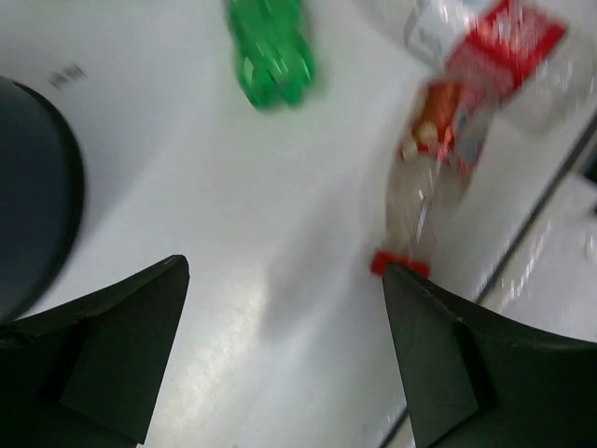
The point at (188, 67) — depth?
a) 314 millimeters b) 641 millimeters c) 1310 millimeters

a

Where along the depth axis is the point at (113, 122), counting from the camera?
a) 174 millimeters b) 309 millimeters c) 98 millimeters

b

Distance of the point at (532, 78) from the lens?
a) 377 millimeters b) 157 millimeters c) 243 millimeters d) 101 millimeters

c

How far away does the point at (254, 167) sit from the point where this was shot?
a) 296 millimeters b) 164 millimeters c) 91 millimeters

a

